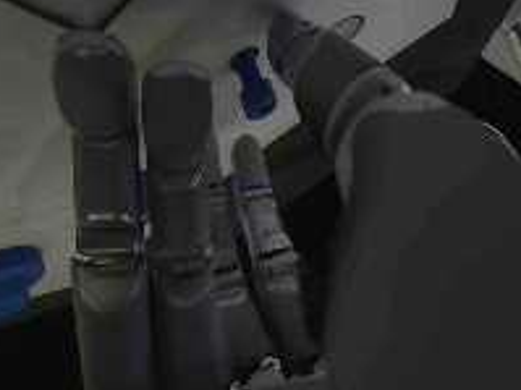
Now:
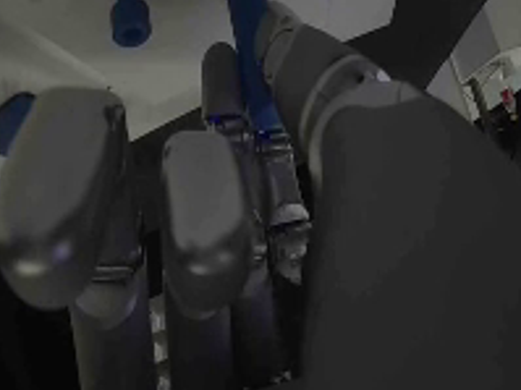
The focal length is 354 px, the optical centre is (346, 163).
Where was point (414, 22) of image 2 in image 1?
[473, 8]
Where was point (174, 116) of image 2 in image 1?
[265, 145]
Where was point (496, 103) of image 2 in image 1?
out of view
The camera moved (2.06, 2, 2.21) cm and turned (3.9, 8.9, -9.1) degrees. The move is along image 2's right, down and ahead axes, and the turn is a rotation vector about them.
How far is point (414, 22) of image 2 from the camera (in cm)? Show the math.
In image 1: (473, 8)
Lens distortion: too large to triangulate
Estimated depth ≈ 26.7 cm
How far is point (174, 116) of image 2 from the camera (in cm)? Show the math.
In image 1: (265, 145)
Lens distortion: too large to triangulate
Estimated depth ≈ 23.0 cm
